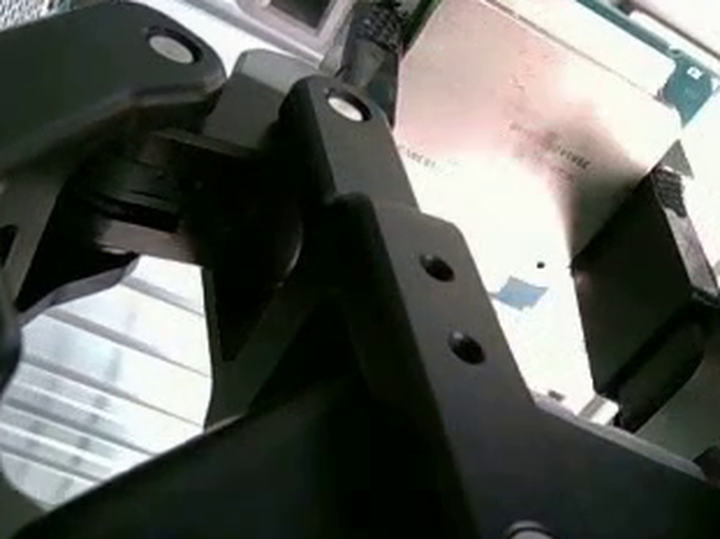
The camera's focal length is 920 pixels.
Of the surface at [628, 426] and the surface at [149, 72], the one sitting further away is the surface at [628, 426].
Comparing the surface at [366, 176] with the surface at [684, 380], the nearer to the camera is the surface at [366, 176].
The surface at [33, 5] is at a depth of 331 millimetres.
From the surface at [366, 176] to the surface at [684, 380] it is 56 millimetres.
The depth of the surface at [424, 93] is 140 millimetres.
